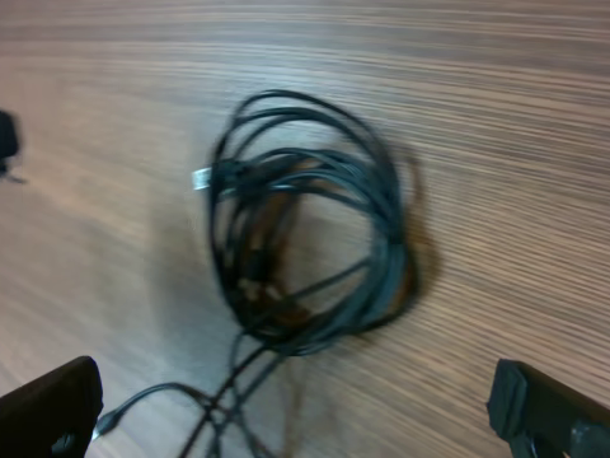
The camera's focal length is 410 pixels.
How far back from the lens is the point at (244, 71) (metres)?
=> 0.255 m
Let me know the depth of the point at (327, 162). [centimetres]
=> 21.7 cm
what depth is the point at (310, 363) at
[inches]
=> 8.6 in
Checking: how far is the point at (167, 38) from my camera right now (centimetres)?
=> 29.0 cm
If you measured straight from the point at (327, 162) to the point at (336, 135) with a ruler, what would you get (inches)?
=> 0.7 in
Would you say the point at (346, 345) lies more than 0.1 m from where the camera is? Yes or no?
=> yes
